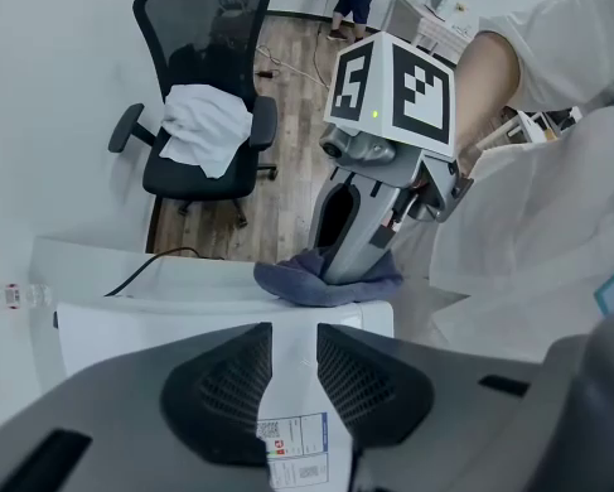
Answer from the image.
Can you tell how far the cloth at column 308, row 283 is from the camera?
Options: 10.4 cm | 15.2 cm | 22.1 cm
15.2 cm
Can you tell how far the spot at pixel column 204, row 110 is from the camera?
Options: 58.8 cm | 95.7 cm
58.8 cm
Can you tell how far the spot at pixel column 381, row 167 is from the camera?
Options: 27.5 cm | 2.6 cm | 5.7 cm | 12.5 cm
12.5 cm
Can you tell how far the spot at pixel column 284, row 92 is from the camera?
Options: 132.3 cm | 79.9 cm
132.3 cm
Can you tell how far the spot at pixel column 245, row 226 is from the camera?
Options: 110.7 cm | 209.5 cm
110.7 cm
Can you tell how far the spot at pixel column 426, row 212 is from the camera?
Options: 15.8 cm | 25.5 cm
15.8 cm
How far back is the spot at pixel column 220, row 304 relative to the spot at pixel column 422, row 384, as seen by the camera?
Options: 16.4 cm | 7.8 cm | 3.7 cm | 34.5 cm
7.8 cm
